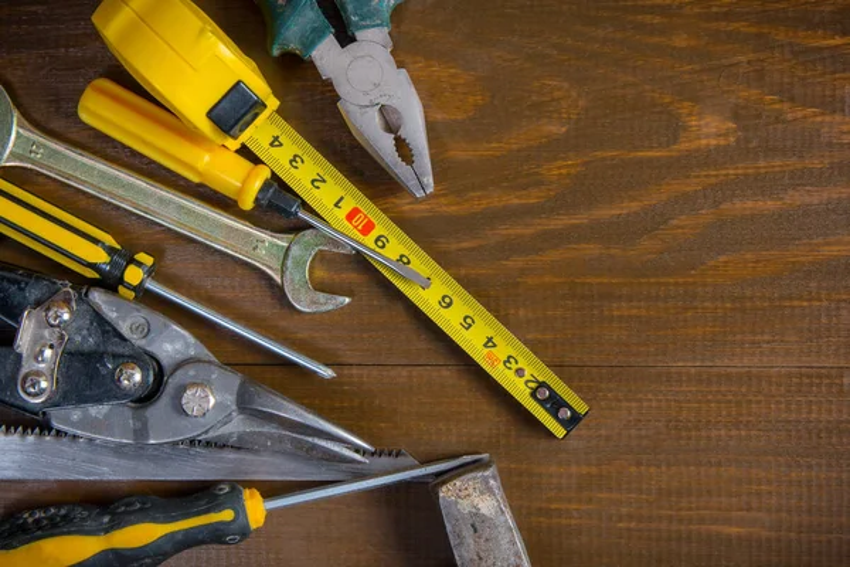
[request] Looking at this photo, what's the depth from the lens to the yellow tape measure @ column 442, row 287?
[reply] ~20.4 in
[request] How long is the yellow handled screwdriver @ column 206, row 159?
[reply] ~5.2 in
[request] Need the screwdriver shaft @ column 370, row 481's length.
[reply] ~3.0 in
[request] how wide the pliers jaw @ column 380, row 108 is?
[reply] ~1.0 in
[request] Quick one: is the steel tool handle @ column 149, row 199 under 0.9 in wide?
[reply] yes
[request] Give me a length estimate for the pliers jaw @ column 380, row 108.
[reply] ~2.4 in
